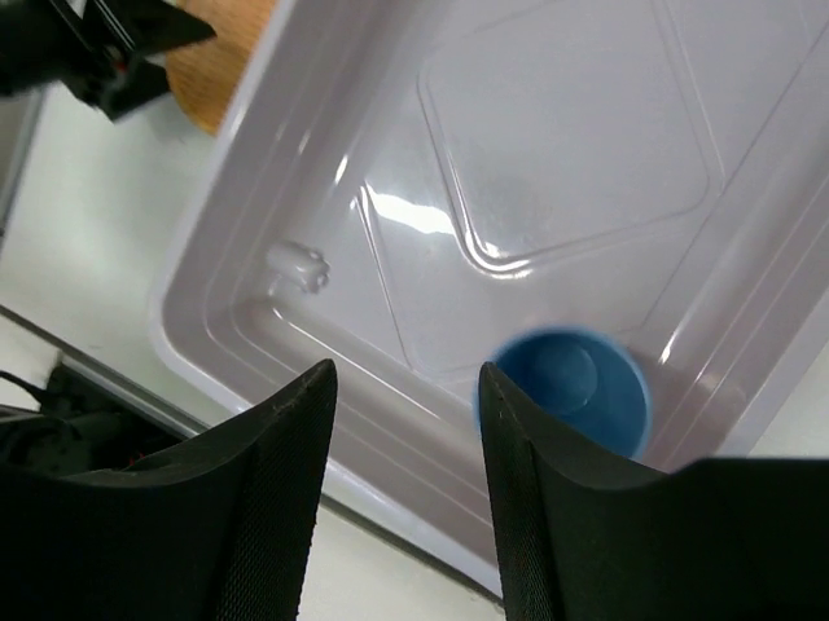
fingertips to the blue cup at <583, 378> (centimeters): 27
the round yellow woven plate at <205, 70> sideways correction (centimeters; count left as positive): 20
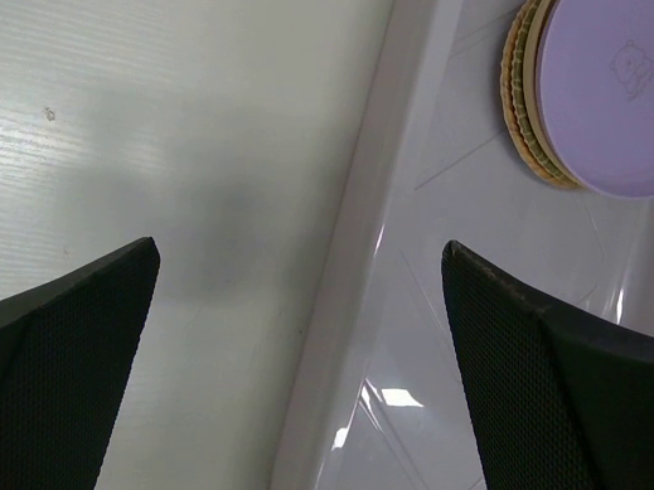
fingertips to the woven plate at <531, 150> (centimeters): 30
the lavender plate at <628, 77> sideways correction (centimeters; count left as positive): -26
